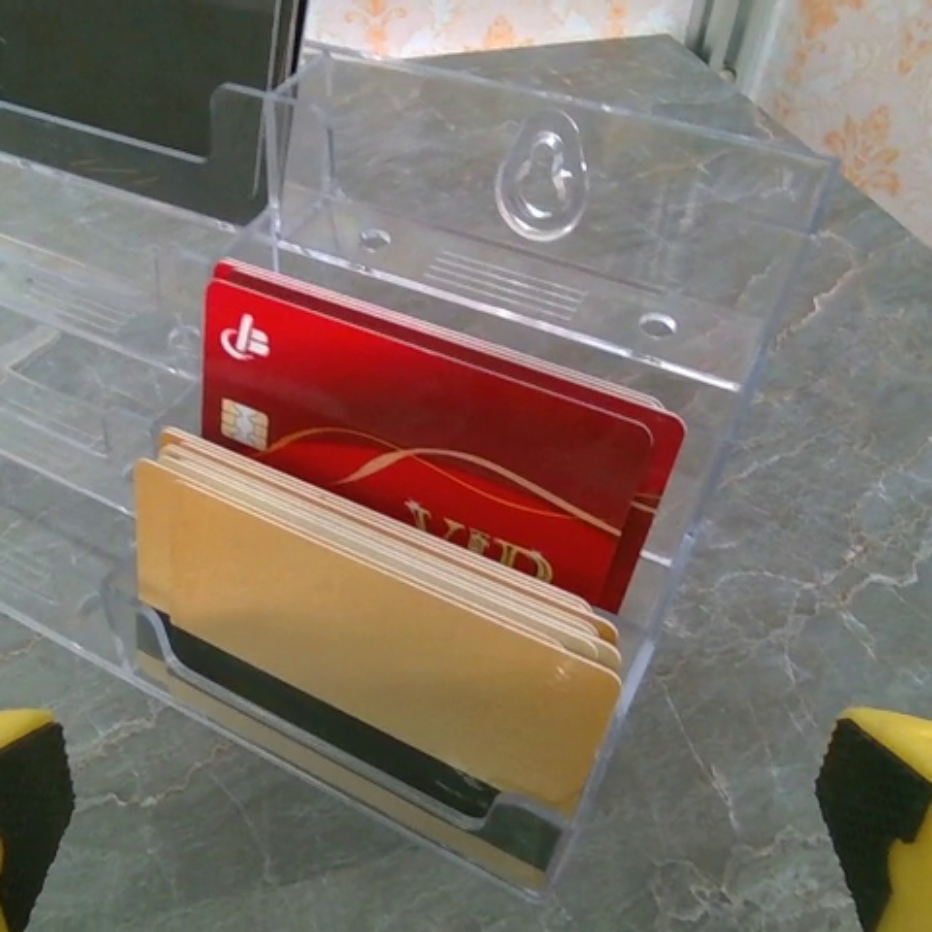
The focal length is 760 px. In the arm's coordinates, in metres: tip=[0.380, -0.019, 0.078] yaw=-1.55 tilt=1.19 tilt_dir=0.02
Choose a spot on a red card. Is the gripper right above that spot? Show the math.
Red card: pixel (466, 451)
Spot straight below the gripper: (450, 881)
Error right in the image ≈ 0.004 m
Error up in the image ≈ 0.051 m
Image right, in the arm's axes = (cos(yaw), sin(yaw)) = (cos(-1.55), sin(-1.55)) = (0.021, -1.000)
Image up, in the arm's axes = (-sin(yaw), cos(yaw)) = (1.000, 0.021)
Move = error right * image right + error up * image up = 0.004 * (0.021, -1.000) + 0.051 * (1.000, 0.021) = (0.051, -0.003) m
Target = tip + move = (0.380, -0.019) + (0.051, -0.003) = (0.431, -0.022) m
Distance to move = sqrt(0.051^2 + (-0.003)^2) = 0.051 m
Lined up (within 0.02 m)? 0.051 >= 0.02, so no
